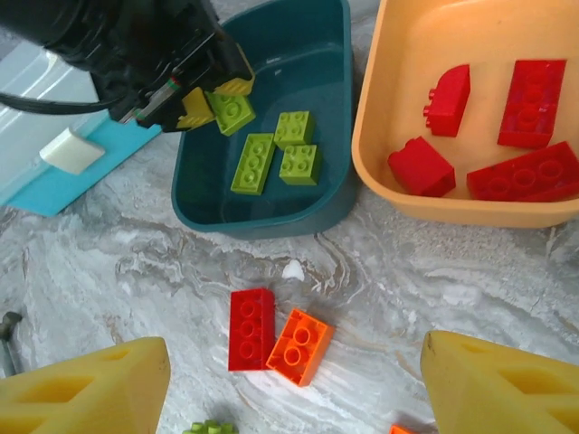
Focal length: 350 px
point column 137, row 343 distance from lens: 0.085 metres
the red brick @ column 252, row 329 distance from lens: 0.291 metres
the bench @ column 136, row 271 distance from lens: 0.389 metres
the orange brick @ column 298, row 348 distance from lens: 0.261 metres
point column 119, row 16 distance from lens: 0.185 metres
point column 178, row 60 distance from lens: 0.219 metres
